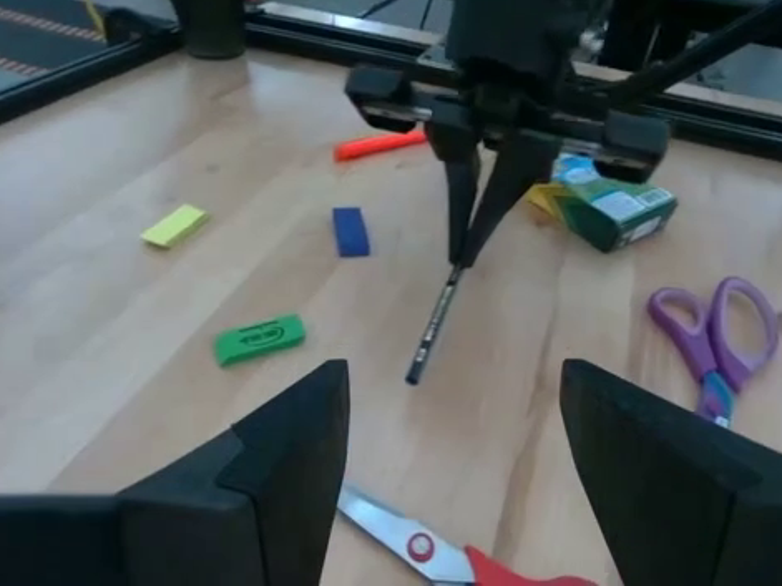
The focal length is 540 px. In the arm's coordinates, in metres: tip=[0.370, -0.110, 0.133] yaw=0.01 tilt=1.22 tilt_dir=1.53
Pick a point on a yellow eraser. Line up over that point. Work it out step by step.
Yellow eraser: at (178, 226)
Going straight down, the gripper lands: below the image
Offset right in the image ≈ -0.152 m
Offset up in the image ≈ 0.236 m
Image right, in the arm's axes = (cos(yaw), sin(yaw)) = (cos(0.01), sin(0.01)) = (1.000, 0.010)
Image up, in the arm's axes = (-sin(yaw), cos(yaw)) = (-0.010, 1.000)
Move = offset right × image right + offset up × image up = -0.152 × (1.000, 0.010) + 0.236 × (-0.010, 1.000) = (-0.154, 0.234) m
Target = tip + move = (0.370, -0.110) + (-0.154, 0.234) = (0.216, 0.124) m
Length of the move = √((-0.154)² + 0.234²) = 0.280 m
Lined up already (within 0.02 m)? 0.280 ≥ 0.02, so no
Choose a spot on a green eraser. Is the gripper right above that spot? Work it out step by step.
Green eraser: at (241, 344)
Going straight down, the gripper lands: below the image
Offset right in the image ≈ -0.086 m
Offset up in the image ≈ 0.133 m
Image right, in the arm's axes = (cos(yaw), sin(yaw)) = (cos(0.01), sin(0.01)) = (1.000, 0.010)
Image up, in the arm's axes = (-sin(yaw), cos(yaw)) = (-0.010, 1.000)
Move = offset right × image right + offset up × image up = -0.086 × (1.000, 0.010) + 0.133 × (-0.010, 1.000) = (-0.087, 0.132) m
Target = tip + move = (0.370, -0.110) + (-0.087, 0.132) = (0.283, 0.022) m
Length of the move = √((-0.087)² + 0.132²) = 0.158 m
Lined up (within 0.02 m)? 0.158 ≥ 0.02, so no
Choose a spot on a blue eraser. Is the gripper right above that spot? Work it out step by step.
Blue eraser: at (351, 236)
Going straight down, the gripper lands: below the image
Offset right in the image ≈ -0.036 m
Offset up in the image ≈ 0.237 m
Image right, in the arm's axes = (cos(yaw), sin(yaw)) = (cos(0.01), sin(0.01)) = (1.000, 0.010)
Image up, in the arm's axes = (-sin(yaw), cos(yaw)) = (-0.010, 1.000)
Move = offset right × image right + offset up × image up = -0.036 × (1.000, 0.010) + 0.237 × (-0.010, 1.000) = (-0.038, 0.237) m
Target = tip + move = (0.370, -0.110) + (-0.038, 0.237) = (0.332, 0.127) m
Length of the move = √((-0.038)² + 0.237²) = 0.240 m
Lined up (within 0.02 m)? 0.240 ≥ 0.02, so no
